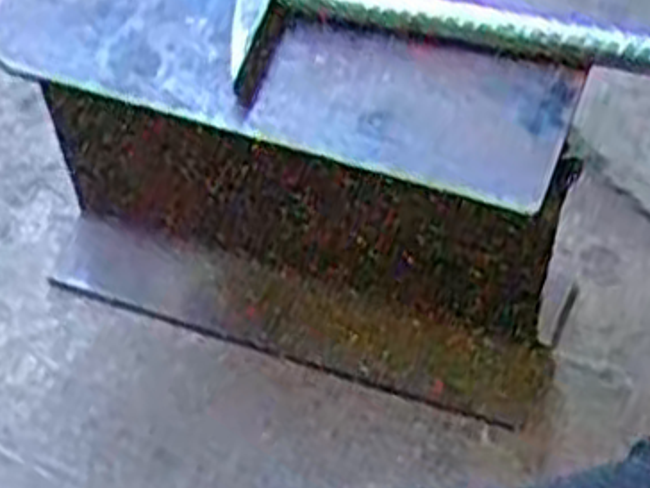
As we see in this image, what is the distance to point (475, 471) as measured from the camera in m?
0.81

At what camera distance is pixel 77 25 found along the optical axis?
2.217 ft

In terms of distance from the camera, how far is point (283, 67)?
2.137ft

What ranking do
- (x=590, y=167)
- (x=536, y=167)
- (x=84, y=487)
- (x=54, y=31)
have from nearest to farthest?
(x=536, y=167), (x=54, y=31), (x=84, y=487), (x=590, y=167)

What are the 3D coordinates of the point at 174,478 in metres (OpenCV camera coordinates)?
(-0.100, 0.155, 0.805)

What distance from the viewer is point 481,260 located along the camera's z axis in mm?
788

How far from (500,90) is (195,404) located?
316 millimetres

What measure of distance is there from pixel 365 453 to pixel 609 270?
0.22 m

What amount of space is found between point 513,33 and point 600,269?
28.8 centimetres

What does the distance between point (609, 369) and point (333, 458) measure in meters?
0.20

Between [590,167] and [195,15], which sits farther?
[590,167]

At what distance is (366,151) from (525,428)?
0.909 ft

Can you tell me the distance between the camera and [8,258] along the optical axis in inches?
34.85

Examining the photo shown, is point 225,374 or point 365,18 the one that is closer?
point 365,18

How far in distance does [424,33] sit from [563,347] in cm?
28.1

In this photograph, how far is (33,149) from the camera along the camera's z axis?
934 mm

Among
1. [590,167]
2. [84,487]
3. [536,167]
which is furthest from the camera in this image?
[590,167]

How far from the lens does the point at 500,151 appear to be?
2.048ft

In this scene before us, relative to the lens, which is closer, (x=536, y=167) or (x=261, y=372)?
(x=536, y=167)

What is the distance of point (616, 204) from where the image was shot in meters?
0.91

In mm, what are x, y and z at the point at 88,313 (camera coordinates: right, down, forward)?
(-166, 49, 860)

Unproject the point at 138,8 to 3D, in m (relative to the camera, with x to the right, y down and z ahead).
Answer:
(-0.102, -0.128, 0.679)

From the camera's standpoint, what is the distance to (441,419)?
815 millimetres
